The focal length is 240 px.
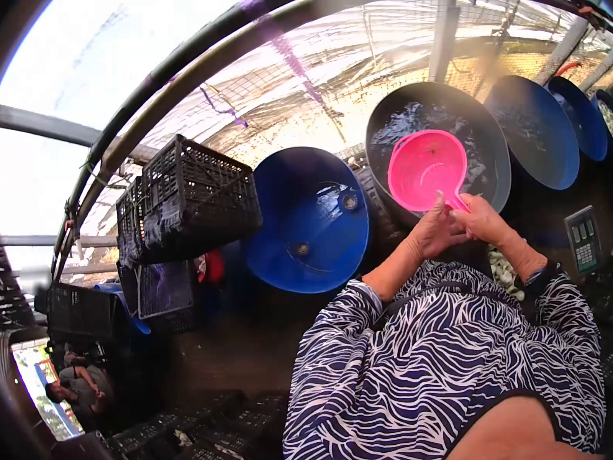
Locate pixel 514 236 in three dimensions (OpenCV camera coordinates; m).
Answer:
(0.320, 0.011, 0.256)

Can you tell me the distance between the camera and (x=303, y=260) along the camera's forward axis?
129.2cm

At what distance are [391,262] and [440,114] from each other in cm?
82.1

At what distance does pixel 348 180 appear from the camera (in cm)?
127.2

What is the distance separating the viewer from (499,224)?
27.7 cm

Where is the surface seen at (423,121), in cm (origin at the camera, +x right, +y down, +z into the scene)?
(49.6, -47.0, 84.0)

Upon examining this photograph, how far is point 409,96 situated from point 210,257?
129.2cm

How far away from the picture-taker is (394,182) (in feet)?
1.75

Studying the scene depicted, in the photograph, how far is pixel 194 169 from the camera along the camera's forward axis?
0.66m

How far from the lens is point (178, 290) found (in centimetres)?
107.0

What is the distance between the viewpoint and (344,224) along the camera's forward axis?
1.24 m

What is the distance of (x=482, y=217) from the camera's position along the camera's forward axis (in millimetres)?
300

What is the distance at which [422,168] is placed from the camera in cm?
52.1

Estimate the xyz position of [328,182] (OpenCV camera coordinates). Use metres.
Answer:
(0.121, -0.267, 1.291)

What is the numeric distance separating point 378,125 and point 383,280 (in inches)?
29.47

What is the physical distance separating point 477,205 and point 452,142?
0.549ft

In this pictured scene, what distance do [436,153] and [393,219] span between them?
0.72 m
